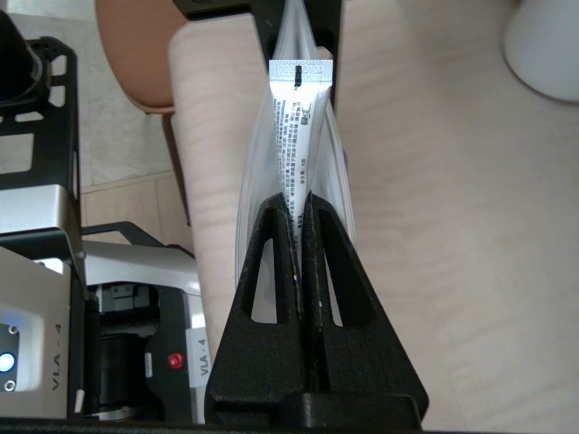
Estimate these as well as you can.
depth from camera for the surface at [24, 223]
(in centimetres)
About 40.0 cm from the camera.
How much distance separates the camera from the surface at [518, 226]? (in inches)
Around 10.1 in.
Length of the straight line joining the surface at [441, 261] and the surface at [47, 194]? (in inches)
Roughly 16.0 in.
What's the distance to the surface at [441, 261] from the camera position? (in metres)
It's roughly 0.245 m from the lens.
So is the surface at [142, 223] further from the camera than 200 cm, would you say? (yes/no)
no
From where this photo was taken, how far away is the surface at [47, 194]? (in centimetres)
Depth: 41.5 cm.
